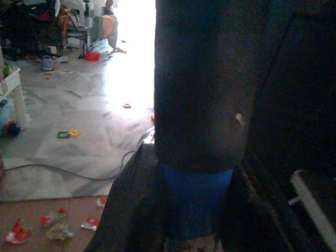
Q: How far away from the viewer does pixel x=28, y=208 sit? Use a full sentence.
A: Pixel x=28, y=208 sits 947 mm from the camera.
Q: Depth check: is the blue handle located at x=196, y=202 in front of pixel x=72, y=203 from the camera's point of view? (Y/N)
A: Y
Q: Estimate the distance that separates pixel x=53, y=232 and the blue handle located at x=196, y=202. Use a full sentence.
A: Measured point to point, pixel x=53, y=232 and the blue handle located at x=196, y=202 are 1033 mm apart.
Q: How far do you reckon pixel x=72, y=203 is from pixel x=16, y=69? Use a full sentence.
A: Pixel x=16, y=69 lies at a distance from pixel x=72, y=203 of about 851 mm.
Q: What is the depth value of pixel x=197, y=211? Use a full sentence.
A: The camera is separated from pixel x=197, y=211 by 63 mm.
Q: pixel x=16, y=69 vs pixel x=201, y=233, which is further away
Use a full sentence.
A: Given pixel x=16, y=69 and pixel x=201, y=233, the farther one from the lens is pixel x=16, y=69.
